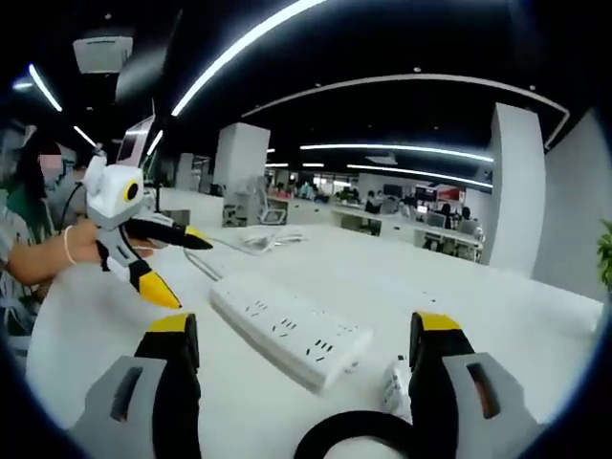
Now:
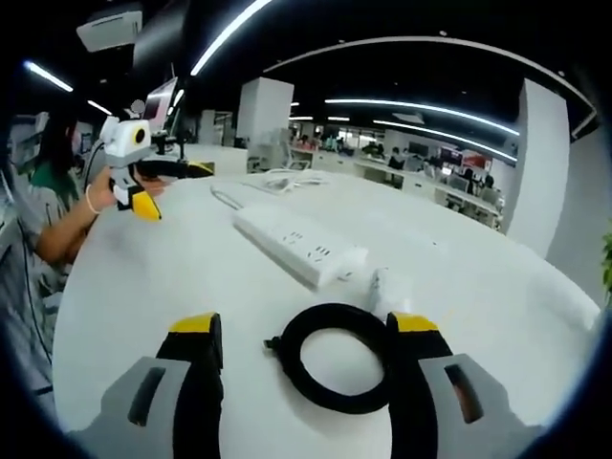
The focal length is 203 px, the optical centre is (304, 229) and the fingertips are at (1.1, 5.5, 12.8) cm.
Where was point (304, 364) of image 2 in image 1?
out of view
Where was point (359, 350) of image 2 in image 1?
[384, 454]
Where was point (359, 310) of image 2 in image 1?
[378, 413]
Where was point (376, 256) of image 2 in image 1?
[379, 333]
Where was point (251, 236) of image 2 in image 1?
[231, 318]
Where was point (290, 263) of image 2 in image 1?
[284, 360]
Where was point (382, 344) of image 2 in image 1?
[409, 443]
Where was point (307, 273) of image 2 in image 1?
[308, 375]
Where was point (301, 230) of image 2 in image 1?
[293, 317]
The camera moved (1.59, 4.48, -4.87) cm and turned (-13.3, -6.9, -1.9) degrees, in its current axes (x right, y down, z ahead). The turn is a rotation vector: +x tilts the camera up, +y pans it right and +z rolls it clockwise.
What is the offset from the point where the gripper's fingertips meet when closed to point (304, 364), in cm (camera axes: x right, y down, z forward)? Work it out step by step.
Same point in image 1: out of view, so can't triangulate
Depth by eye ~ 13.0 cm
Right of the camera ~ 0.0 cm
Down from the camera ~ 10.4 cm
From the fingertips = (right, down, depth) - fingertips = (0.0, 10.4, 13.0) - (1.1, 5.5, 12.8) = (-1.1, 4.9, 0.2) cm
Is that point where the fingertips would close? no
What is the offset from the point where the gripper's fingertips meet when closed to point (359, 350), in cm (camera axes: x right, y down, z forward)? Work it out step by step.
Same point in image 1: (384, 454)
Lens distortion: too large to triangulate
Depth by eye ~ 14.5 cm
Right of the camera ~ 4.7 cm
Down from the camera ~ 10.3 cm
From the fingertips = (right, down, depth) - fingertips = (4.7, 10.3, 14.5) - (1.1, 5.5, 12.8) = (3.6, 4.8, 1.7) cm
Is that point where the fingertips would close? no
